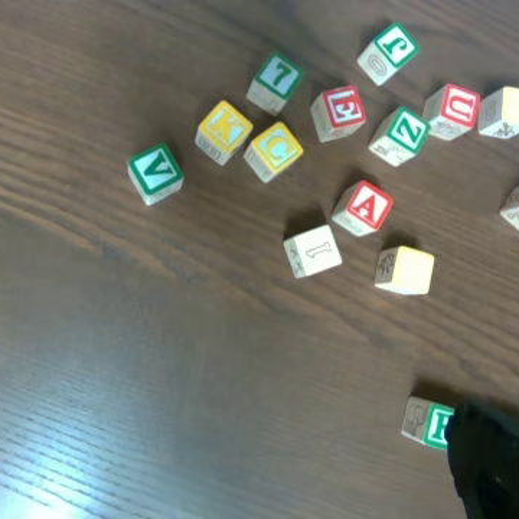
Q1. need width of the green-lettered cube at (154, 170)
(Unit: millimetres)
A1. 33

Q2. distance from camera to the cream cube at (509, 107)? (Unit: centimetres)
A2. 37.7

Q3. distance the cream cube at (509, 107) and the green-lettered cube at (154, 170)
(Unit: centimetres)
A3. 29.2

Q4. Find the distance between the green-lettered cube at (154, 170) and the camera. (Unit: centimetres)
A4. 33.1

